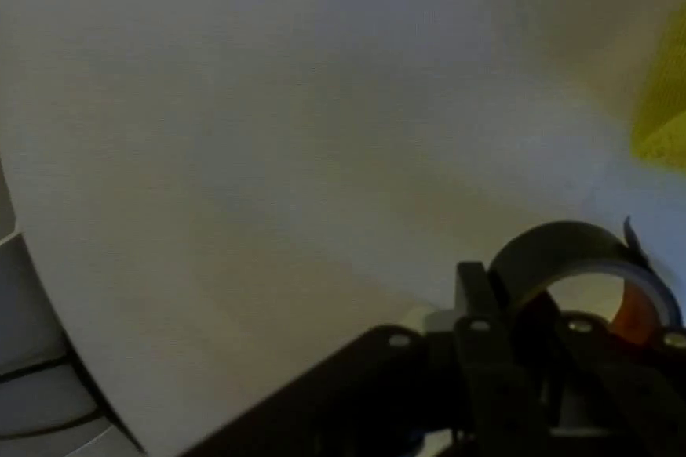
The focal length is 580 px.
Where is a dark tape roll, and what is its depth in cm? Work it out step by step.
Pixel: (563, 250)
Opposite edges: (490, 266), (655, 274)
Size in pixels = sqrt((655 - 490)**2 + (274 - 266)**2) = 165 px
Actual size ~ 4.3 cm
Depth = focal length * actual size / size in pixels = 580 * 4.3 / 165 = 15.1 cm
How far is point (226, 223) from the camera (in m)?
0.491
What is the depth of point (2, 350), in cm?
98.0
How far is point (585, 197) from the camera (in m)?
0.312
